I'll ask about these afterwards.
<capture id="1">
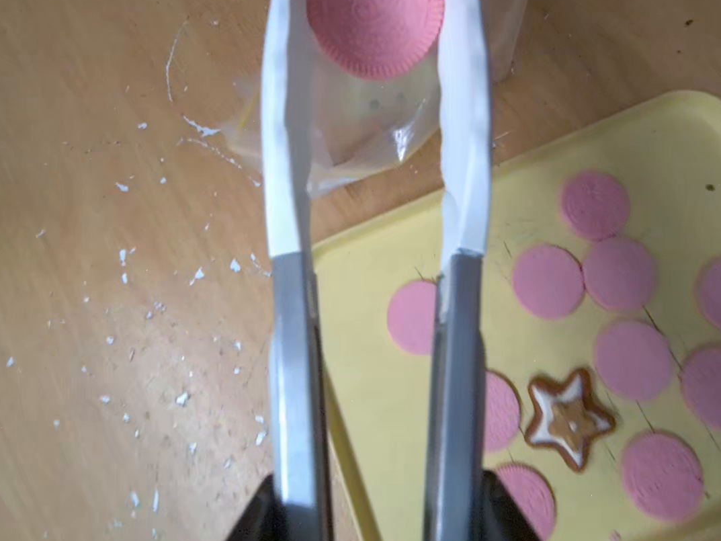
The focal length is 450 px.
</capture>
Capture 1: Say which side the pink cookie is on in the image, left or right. Right
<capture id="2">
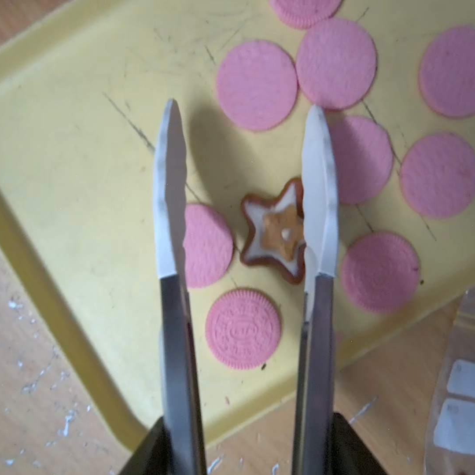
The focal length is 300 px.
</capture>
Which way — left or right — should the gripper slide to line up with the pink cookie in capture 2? Right
